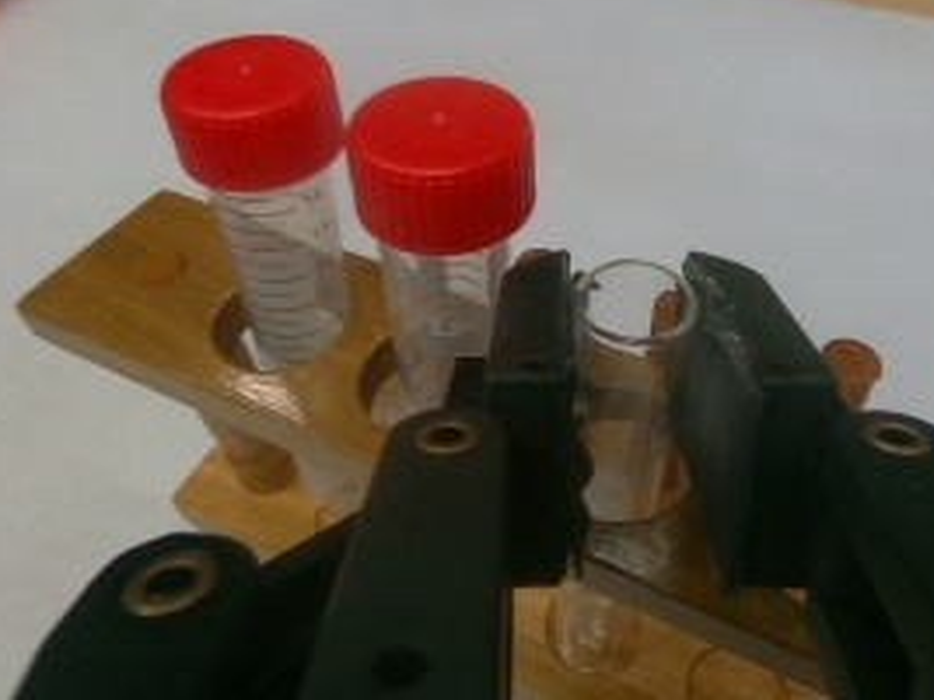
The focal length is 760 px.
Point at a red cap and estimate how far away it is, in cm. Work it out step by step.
Position in the image: (250, 103)
Edge pixels: (173, 133), (332, 94)
Size in the image = √((332 - 173)² + (133 - 94)²) = 164 px
Real size ≈ 1.9 cm
Distance from the camera = focal length · real size / size in the image = 760 · 1.9 / 164 = 8.8 cm
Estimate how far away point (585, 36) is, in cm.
35.2
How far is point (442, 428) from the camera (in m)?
0.072
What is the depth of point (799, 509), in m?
0.076
